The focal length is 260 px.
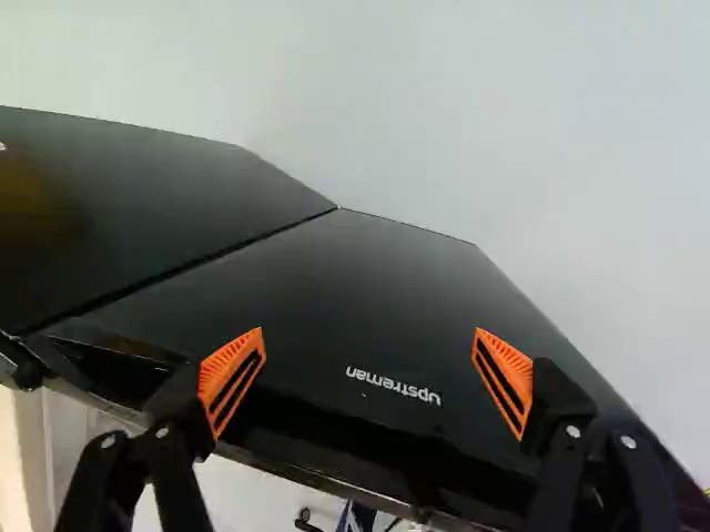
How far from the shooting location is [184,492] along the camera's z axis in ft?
0.276

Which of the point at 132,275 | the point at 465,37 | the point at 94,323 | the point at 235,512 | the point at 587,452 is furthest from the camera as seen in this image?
the point at 235,512

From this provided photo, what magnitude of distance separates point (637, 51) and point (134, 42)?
1.475 meters

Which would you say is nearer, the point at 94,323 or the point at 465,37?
the point at 94,323

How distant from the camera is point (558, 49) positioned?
2.198 ft

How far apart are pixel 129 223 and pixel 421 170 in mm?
734

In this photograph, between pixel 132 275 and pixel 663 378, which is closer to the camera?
pixel 132 275

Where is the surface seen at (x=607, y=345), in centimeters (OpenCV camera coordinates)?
(83.9, 23.6, 91.0)

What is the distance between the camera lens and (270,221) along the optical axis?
18.98 inches

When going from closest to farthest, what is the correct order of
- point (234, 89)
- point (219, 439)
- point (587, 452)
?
point (587, 452)
point (219, 439)
point (234, 89)

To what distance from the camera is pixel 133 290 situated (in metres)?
0.216

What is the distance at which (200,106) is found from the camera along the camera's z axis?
2.828 ft

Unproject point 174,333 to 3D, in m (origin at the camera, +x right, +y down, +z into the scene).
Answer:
(-0.134, 0.039, 0.185)

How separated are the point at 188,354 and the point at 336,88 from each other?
85.5 cm

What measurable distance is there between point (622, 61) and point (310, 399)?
1.068 metres

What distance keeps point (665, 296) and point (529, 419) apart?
1.141m

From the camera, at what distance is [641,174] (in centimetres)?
73.3

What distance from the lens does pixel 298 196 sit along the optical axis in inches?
28.37

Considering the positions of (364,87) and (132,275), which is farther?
(364,87)

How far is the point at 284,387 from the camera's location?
6.37 inches

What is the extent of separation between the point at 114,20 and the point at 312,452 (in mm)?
1394

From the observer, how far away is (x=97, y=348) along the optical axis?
0.540 ft

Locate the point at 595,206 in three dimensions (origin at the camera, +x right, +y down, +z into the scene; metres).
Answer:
(0.681, -0.210, 0.779)
